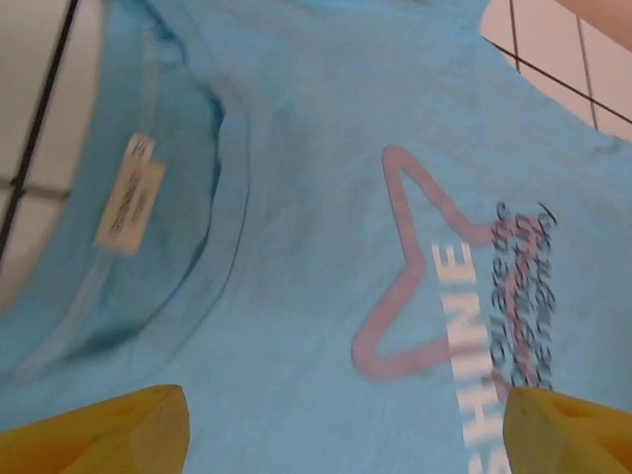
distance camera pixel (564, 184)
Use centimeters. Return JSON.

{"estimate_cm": 35.8}

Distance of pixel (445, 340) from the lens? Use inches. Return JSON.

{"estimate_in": 10.2}

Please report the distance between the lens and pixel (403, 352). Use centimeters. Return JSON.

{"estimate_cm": 24.5}

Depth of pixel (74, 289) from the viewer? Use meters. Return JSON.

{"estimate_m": 0.182}

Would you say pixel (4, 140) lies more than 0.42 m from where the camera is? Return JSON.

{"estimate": false}

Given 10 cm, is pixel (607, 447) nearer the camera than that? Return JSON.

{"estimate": true}

